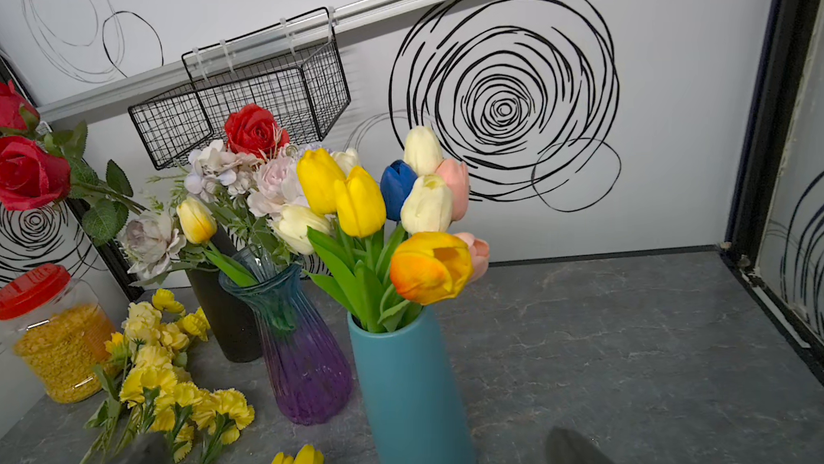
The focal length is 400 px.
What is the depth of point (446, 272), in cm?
17.0
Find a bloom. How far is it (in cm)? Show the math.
Location: (430, 266)
Endpoints: (390, 268), (472, 268)
Size in the image = 472 - 390 = 82 px
Physical size ≈ 3.8 cm
Distance = focal length · physical size / size in the image = 400 · 3.8 / 82 = 18.5 cm
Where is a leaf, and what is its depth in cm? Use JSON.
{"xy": [116, 177], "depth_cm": 45.0}
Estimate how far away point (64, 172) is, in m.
0.354
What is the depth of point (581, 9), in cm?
51.3
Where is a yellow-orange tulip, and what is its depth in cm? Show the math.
Location: (360, 202)
Endpoints: (336, 205), (382, 197)
Size in the image = √((382 - 336)² + (205 - 197)²) = 47 px
Physical size ≈ 3.1 cm
Distance = focal length · physical size / size in the image = 400 · 3.1 / 47 = 26.4 cm
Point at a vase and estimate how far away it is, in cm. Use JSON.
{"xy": [407, 382], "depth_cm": 32.4}
